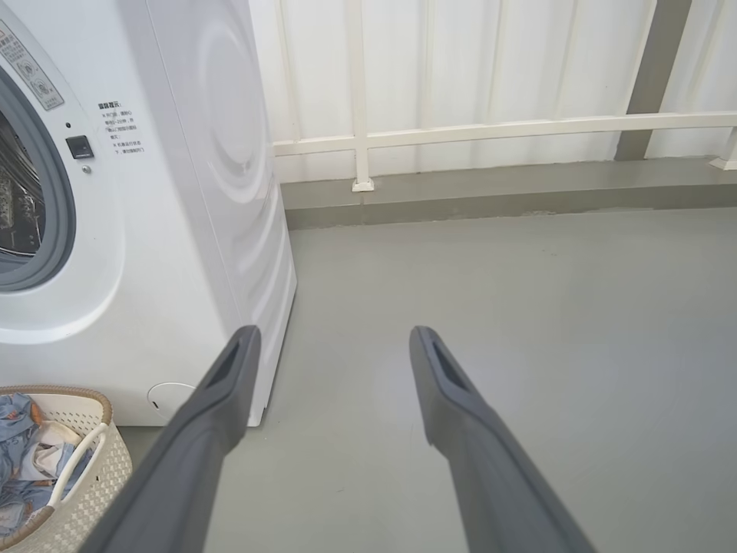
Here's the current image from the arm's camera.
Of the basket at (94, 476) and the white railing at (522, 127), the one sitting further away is the white railing.
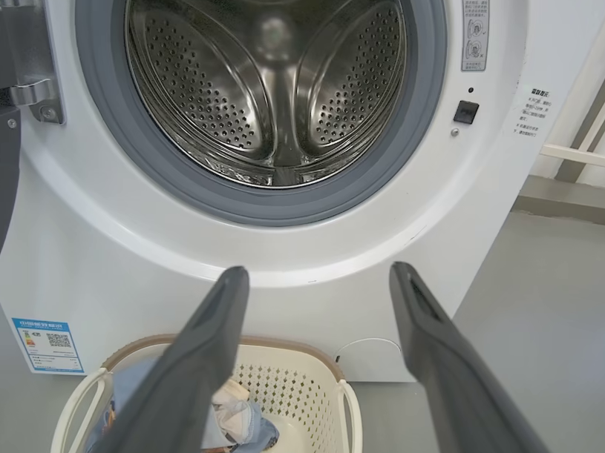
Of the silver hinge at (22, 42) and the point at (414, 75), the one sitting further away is the point at (414, 75).
